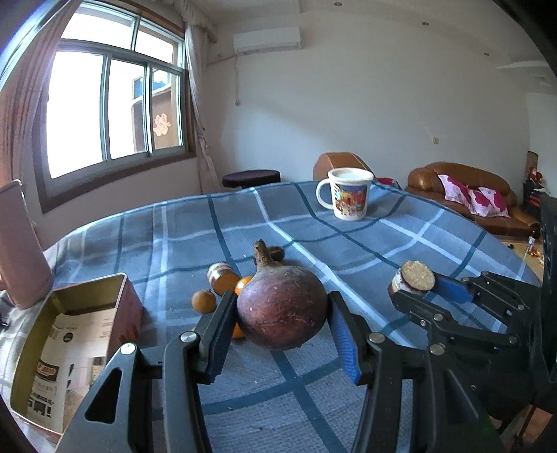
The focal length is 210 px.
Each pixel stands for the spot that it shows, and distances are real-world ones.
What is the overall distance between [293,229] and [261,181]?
5.911ft

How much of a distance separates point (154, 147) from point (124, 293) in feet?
6.208

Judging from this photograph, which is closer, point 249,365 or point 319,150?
point 249,365

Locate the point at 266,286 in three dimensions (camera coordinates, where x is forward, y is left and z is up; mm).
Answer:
(98, 6, -22)

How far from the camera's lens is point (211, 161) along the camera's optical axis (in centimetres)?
232.7

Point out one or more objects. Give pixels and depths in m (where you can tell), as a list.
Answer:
- dark stool (251, 177): 2.101 m
- big purple-brown round fruit (282, 307): 0.092 m
- open gold tin box (115, 279): 0.198 m
- table (313, 383): 0.140 m
- brown sofa (463, 174)

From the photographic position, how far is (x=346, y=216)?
445 mm

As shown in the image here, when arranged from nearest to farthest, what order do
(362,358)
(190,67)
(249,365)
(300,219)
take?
1. (362,358)
2. (249,365)
3. (300,219)
4. (190,67)

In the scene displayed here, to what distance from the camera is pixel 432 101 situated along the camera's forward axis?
1816 millimetres

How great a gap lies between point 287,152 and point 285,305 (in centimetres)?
257.1

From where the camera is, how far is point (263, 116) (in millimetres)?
2247

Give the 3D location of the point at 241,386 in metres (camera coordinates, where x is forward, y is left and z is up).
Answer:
(0.139, 0.031, -0.116)

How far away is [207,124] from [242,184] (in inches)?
42.63

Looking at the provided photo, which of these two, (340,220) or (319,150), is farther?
(319,150)

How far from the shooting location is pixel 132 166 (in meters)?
1.267

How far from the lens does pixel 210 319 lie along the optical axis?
0.290ft

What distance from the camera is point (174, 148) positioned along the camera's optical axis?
189.1cm

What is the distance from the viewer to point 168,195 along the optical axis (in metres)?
1.785
